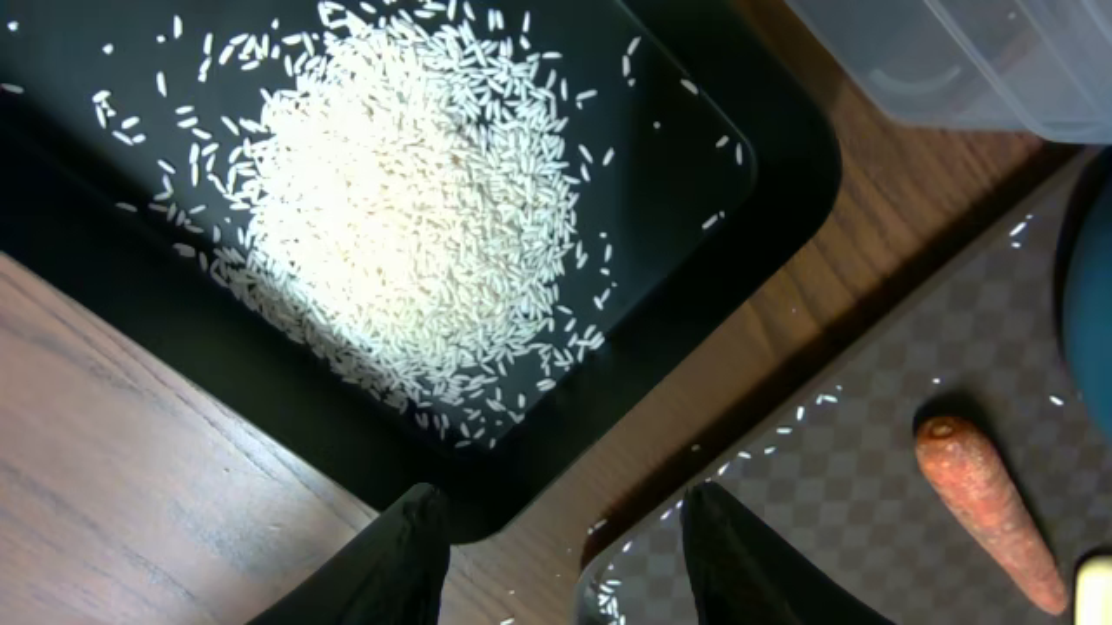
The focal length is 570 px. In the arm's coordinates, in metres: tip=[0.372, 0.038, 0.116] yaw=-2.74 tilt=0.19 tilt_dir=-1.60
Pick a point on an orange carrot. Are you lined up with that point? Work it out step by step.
Orange carrot: pixel (963, 469)
Spot straight below the gripper: (532, 309)
Gap right in the image ~ 0.164 m
Gap up in the image ~ -0.058 m
Image right, in the arm's axes = (cos(yaw), sin(yaw)) = (cos(-2.74), sin(-2.74)) = (-0.920, -0.391)
Image up, in the arm's axes = (-sin(yaw), cos(yaw)) = (0.391, -0.920)
Move = gap right * image right + gap up * image up = 0.164 * (-0.920, -0.391) + (-0.058) * (0.391, -0.920) = (-0.174, -0.011) m
New position = tip + move = (0.372, 0.038) + (-0.174, -0.011) = (0.198, 0.027) m
Distance to move = sqrt((-0.174)**2 + (-0.011)**2) = 0.174 m
Lined up (within 0.02 m)? 0.174 >= 0.02, so no
